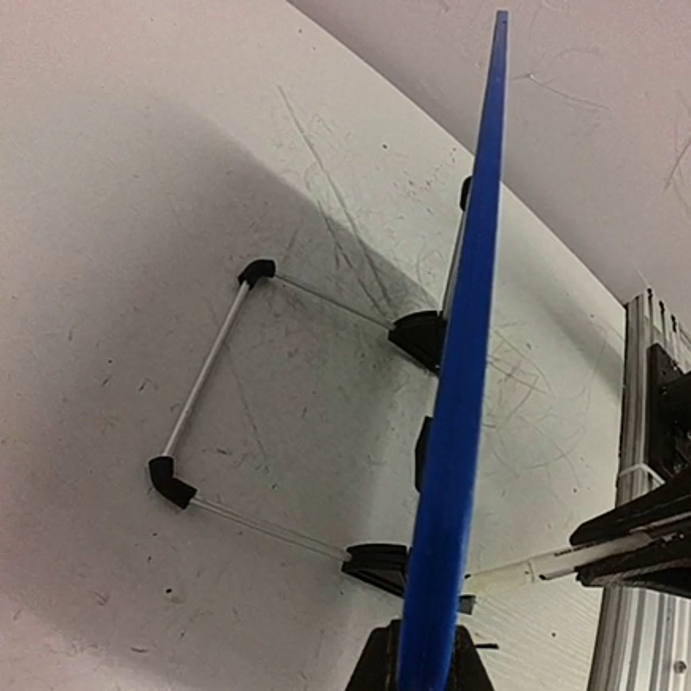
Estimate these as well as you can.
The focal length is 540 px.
<question>wrist cam: the blue strip above or below the jaws' center line, how far
A) 46 millimetres up
B) 46 millimetres down</question>
<answer>A</answer>
